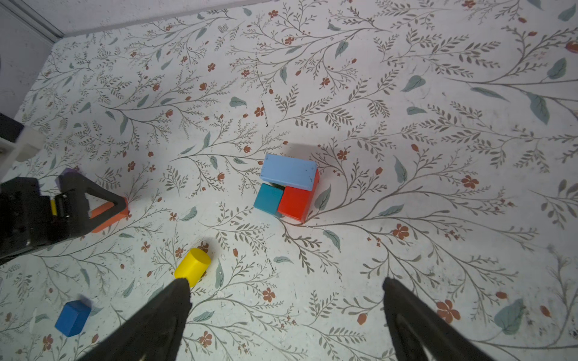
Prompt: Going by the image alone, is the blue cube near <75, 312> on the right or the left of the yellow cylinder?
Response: left

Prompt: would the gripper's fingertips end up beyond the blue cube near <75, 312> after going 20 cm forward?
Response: yes

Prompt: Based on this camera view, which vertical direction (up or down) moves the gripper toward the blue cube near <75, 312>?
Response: down

